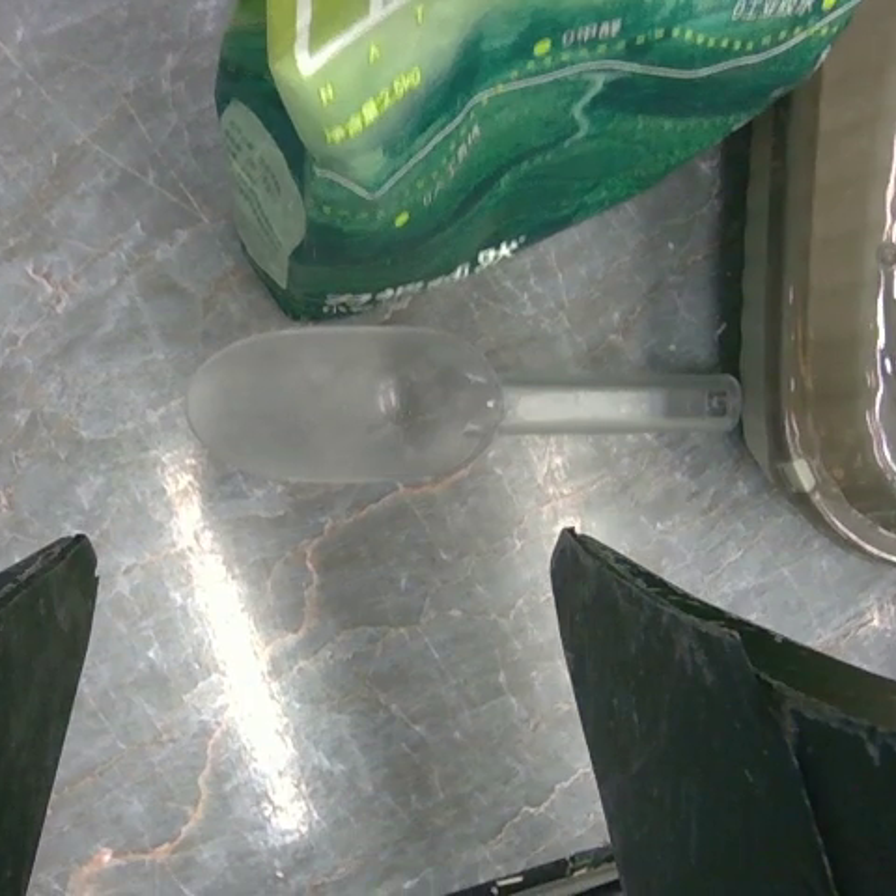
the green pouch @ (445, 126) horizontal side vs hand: Right.
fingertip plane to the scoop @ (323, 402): 15.5 centimetres.
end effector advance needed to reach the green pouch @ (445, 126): 11.7 centimetres.
